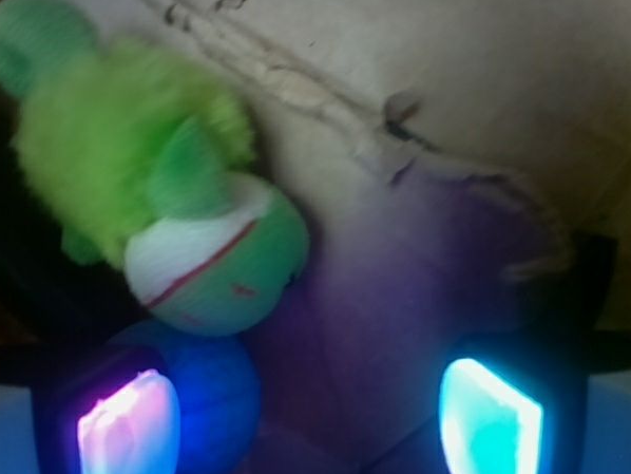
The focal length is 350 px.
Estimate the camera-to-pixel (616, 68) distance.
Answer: The depth is 7 centimetres.
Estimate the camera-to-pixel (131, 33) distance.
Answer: It's about 8 centimetres away.
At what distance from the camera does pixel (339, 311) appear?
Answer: Estimated at 9 centimetres.
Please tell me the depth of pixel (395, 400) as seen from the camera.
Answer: Its depth is about 9 centimetres.
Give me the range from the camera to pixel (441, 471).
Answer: Depth: 9 centimetres.
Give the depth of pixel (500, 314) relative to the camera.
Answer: 8 centimetres from the camera.
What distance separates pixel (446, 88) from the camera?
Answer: 7 centimetres or so.
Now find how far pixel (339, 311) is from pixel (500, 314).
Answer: roughly 4 centimetres
